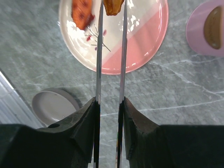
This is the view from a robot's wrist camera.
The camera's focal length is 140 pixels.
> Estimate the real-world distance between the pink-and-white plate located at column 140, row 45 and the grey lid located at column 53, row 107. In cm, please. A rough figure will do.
Around 25 cm.
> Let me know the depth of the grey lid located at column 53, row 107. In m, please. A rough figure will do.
I'd say 0.33 m.
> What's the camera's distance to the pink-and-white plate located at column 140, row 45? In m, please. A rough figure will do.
That's 0.28 m.
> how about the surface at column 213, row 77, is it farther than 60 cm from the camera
No.
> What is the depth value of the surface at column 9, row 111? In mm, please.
347 mm from the camera.
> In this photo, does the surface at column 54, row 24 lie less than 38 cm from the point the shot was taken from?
Yes.
